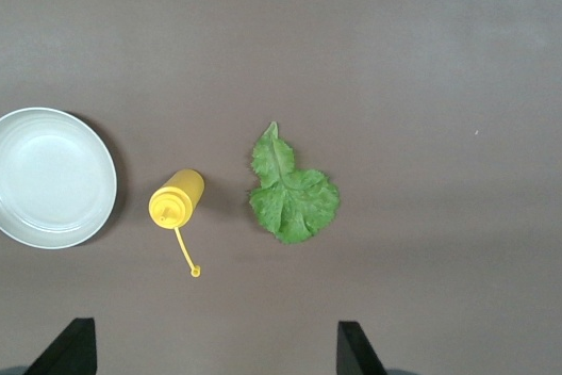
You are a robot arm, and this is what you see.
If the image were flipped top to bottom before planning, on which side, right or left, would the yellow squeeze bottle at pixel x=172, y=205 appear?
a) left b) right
a
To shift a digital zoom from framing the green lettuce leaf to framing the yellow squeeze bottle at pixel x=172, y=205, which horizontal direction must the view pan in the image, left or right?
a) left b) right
a
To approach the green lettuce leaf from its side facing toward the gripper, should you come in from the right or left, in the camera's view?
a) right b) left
b
